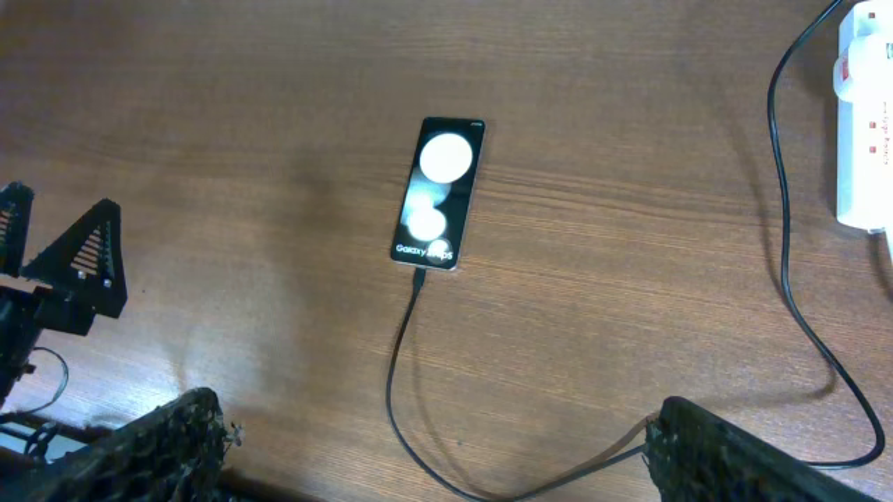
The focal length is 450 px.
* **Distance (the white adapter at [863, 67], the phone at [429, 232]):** 39.1 centimetres
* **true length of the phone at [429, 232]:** 16.6 centimetres
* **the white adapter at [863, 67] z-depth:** 36.4 centimetres
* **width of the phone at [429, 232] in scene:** 7.0 centimetres
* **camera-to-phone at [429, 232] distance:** 46.7 centimetres
